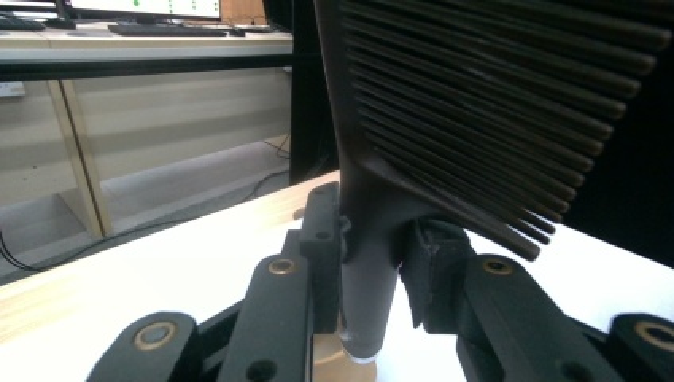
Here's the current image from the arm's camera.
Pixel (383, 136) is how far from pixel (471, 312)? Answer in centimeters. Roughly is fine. 4cm
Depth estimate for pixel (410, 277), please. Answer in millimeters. 90mm
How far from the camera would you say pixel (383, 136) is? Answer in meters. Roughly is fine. 0.08m
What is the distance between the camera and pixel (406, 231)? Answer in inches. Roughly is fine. 4in
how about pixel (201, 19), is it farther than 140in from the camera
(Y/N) N
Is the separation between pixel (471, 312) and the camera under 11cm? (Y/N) Y
